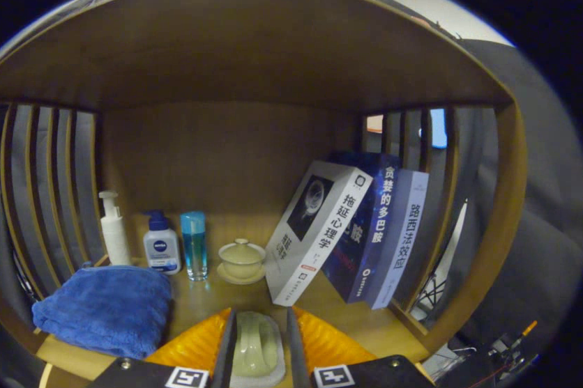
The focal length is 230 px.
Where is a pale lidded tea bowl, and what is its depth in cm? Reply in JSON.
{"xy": [242, 259], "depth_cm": 36.2}
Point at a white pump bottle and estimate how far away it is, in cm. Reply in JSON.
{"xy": [114, 230], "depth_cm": 34.5}
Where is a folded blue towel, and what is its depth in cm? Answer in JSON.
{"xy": [109, 308], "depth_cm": 20.8}
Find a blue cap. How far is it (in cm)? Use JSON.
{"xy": [157, 220], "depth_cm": 36.1}
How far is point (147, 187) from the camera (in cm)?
39.9
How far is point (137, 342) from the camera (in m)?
0.18
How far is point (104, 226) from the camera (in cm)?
33.7
